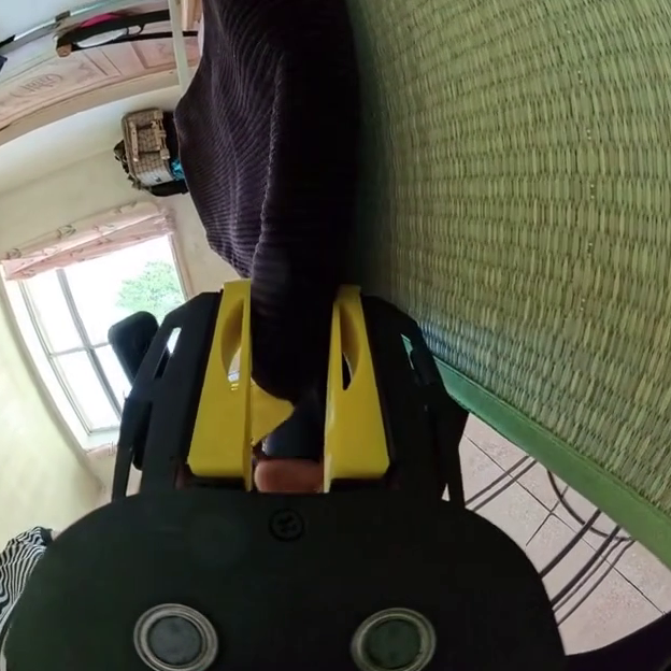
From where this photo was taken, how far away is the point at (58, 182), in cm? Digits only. 210.6
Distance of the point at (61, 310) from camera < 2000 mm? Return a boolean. false
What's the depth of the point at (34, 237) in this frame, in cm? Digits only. 222.4
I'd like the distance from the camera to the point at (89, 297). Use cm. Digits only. 297.0
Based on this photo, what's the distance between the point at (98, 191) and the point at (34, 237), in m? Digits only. 1.025
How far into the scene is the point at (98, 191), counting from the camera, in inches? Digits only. 94.0
